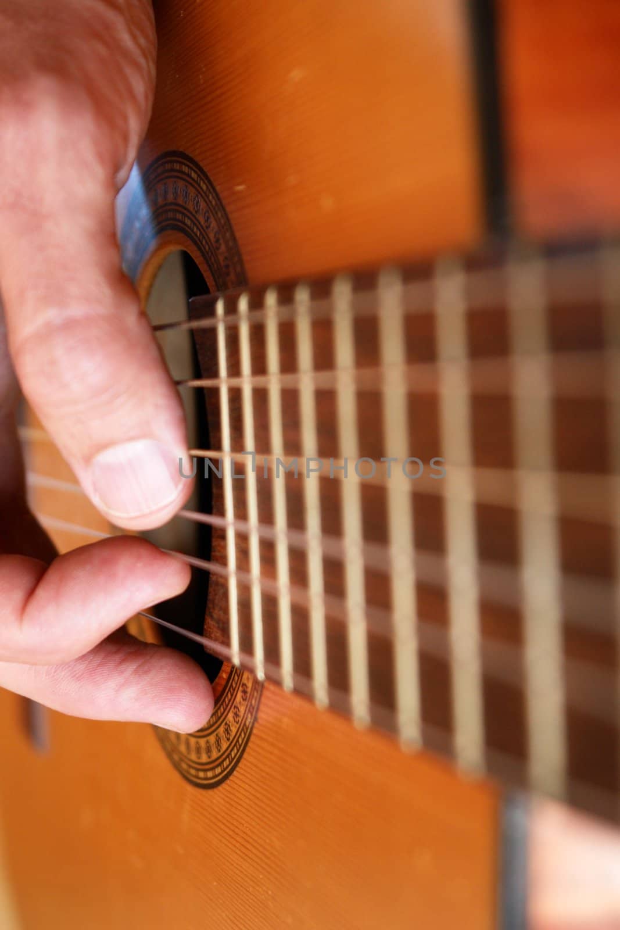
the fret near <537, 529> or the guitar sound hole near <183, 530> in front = fret
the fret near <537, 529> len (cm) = 5.7
